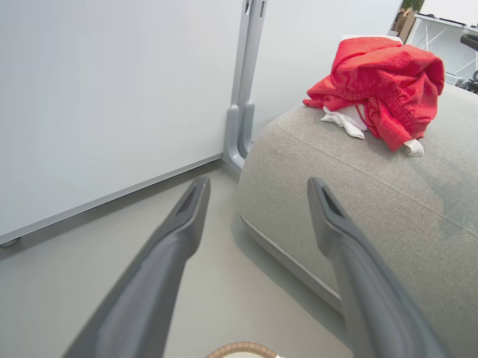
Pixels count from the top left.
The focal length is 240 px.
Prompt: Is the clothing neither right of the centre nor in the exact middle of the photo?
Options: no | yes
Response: no

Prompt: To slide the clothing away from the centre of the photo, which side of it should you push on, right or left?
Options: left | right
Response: left

